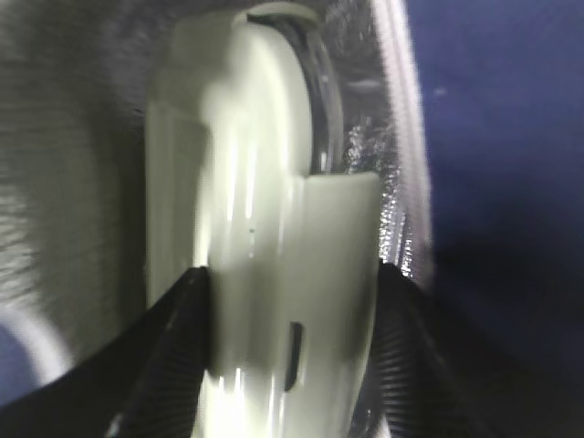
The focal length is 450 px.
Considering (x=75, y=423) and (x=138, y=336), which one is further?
(x=138, y=336)

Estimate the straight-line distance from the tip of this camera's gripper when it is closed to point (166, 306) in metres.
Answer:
0.037

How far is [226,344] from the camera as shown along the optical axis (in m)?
0.104

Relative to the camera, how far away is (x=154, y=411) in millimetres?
74

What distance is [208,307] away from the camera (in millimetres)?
113

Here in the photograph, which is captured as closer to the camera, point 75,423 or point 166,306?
point 75,423

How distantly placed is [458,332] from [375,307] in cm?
3.0

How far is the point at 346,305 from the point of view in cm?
10.1

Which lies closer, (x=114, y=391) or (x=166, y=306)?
(x=114, y=391)

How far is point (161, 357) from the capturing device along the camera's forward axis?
79mm

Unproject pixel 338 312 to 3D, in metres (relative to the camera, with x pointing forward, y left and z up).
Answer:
(0.101, -0.010, -0.025)

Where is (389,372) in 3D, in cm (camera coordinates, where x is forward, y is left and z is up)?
(10.3, -2.2, -3.9)

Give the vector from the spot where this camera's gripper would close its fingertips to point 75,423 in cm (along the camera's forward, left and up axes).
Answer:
(-6.4, 2.7, -0.3)

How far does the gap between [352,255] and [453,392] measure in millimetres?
37

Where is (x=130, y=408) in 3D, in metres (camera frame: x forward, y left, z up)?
(0.063, 0.023, -0.029)

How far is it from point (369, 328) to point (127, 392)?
0.203 ft

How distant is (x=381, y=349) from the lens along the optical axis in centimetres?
10.8

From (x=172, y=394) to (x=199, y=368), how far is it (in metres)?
0.021

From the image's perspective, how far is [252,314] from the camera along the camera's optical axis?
10.0cm

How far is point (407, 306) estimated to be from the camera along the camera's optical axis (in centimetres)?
9.4

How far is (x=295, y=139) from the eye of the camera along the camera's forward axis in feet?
0.290

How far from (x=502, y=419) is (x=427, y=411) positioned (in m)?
0.023
